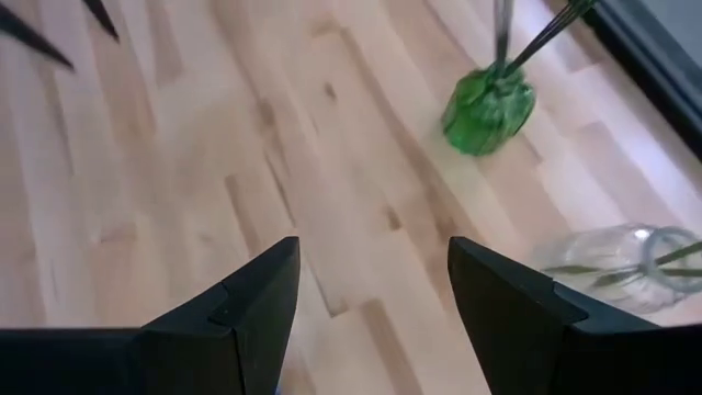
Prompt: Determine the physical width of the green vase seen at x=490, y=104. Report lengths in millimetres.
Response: 79 millimetres

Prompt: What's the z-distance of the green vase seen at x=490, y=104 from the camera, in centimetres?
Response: 27.9 centimetres

